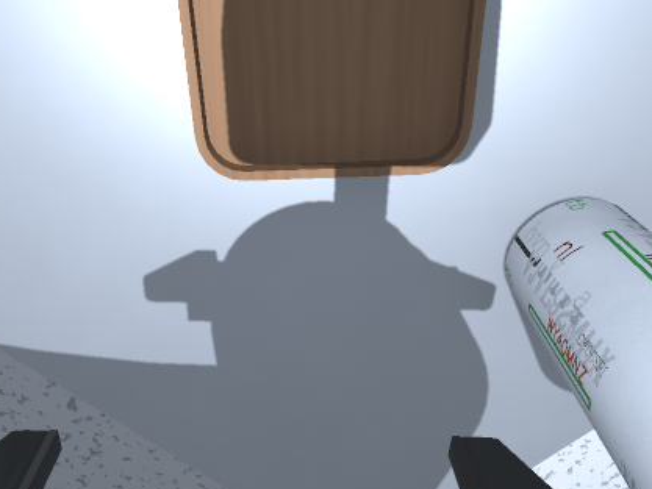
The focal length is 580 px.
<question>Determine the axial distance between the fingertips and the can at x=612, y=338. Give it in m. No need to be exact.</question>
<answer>approx. 0.07 m</answer>
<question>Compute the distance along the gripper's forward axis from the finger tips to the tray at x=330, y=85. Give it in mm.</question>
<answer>approx. 156 mm</answer>
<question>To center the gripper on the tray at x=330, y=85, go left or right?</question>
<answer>right</answer>
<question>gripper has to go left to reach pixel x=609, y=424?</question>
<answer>no</answer>
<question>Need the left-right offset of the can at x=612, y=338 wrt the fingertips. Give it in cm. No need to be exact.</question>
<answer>10 cm to the right</answer>
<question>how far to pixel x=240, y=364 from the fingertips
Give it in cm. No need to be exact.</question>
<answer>approx. 19 cm</answer>
